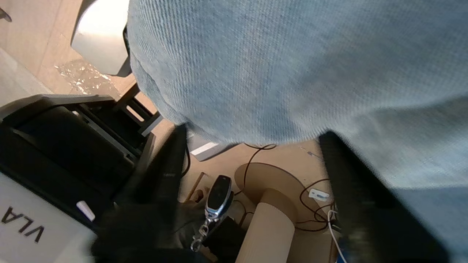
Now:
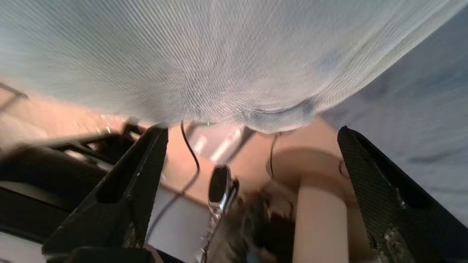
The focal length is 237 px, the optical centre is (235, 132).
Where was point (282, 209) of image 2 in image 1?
[235, 216]
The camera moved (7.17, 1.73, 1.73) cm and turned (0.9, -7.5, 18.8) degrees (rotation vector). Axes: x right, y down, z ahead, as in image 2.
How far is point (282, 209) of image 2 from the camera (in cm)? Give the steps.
Match in image 1: (235, 216)
Lens distortion: small
With the camera's turn undone = (235, 216) rotated by (-0.9, 7.5, -18.8) degrees = (294, 212)
Disparity in x = 294 - 282 = 12 px
Pixels from centre = 294 - 235 = 59 px
Depth = (focal length · move right - pixels from centre · move ahead) / disparity = (237 · 7.17 - 59 · 1.73) / 12 = (1699.29 - 102.07) / 12 = 1597.22 / 12 = 133.1 cm
